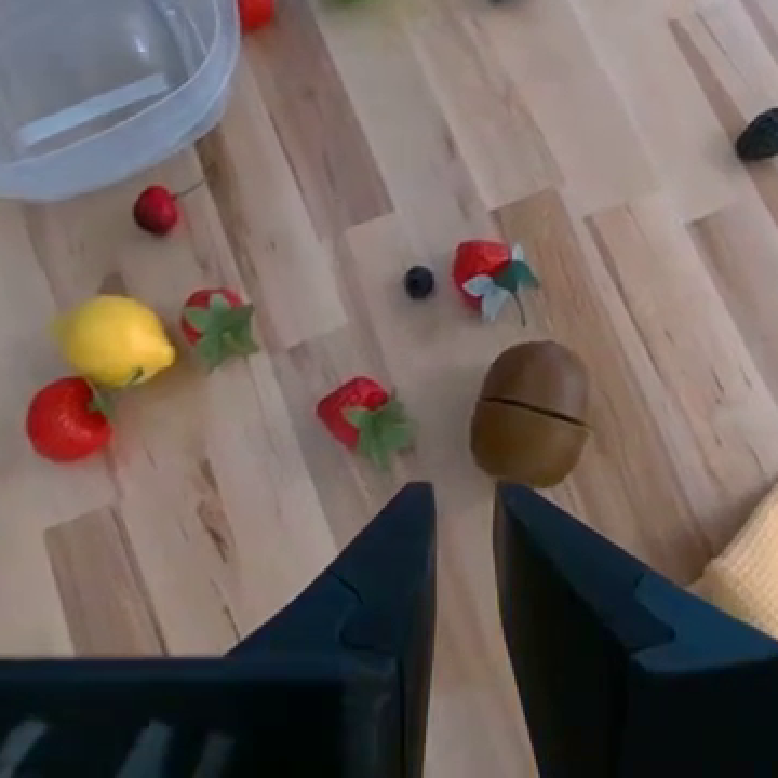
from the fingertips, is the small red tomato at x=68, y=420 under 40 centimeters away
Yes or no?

Yes.

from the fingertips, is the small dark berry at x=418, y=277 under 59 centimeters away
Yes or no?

Yes.

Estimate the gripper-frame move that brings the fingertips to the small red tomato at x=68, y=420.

16.5 centimeters left / 7.0 centimeters down / 20.1 centimeters forward.

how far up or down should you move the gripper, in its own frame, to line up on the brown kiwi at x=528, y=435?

6.5 centimeters down.

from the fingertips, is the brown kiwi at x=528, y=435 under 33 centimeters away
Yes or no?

Yes.

